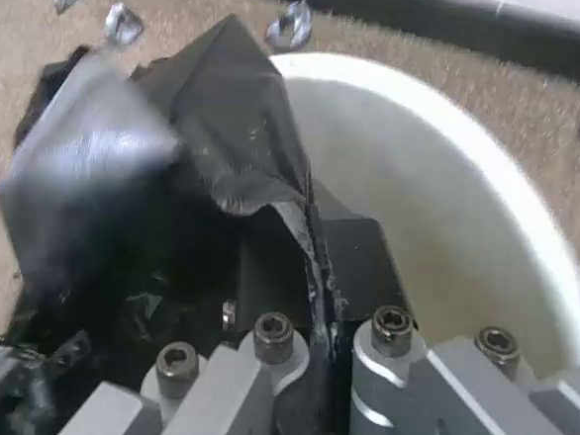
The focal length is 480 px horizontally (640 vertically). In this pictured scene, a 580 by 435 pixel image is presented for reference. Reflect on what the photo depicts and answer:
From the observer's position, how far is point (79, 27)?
70.2cm

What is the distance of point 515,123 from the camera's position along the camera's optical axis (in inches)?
20.78

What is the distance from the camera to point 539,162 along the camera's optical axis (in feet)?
1.675

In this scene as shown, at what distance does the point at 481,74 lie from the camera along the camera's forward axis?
21.72 inches

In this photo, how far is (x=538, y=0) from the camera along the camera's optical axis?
1.614 ft

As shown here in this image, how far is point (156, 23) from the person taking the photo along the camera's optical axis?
26.33 inches

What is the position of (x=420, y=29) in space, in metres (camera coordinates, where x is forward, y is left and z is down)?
(0.573, -0.154, -0.168)

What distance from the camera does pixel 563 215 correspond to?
1.595 feet

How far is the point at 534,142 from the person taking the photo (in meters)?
0.518

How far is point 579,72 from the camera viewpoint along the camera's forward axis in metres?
0.520

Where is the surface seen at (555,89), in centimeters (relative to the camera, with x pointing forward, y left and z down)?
(53.1, -28.8, -10.5)
